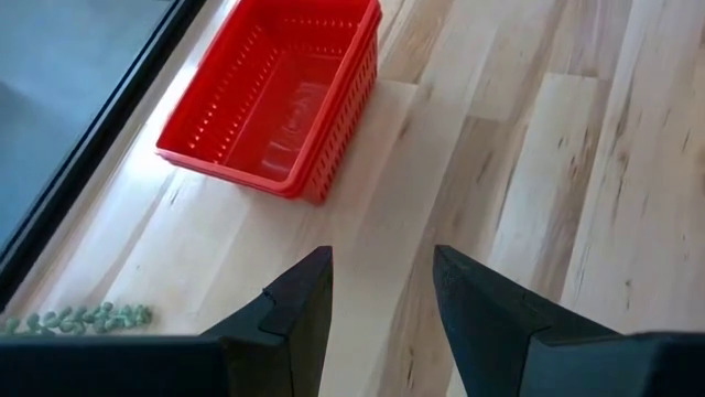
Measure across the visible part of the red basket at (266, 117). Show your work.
Real span ≈ 12.1 cm
Edges: (208, 53), (359, 118)
Apparent span = √((359 − 208)² + (118 − 53)²) = 164 px
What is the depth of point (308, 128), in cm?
28.8
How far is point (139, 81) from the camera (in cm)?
36.5
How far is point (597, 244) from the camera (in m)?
0.214
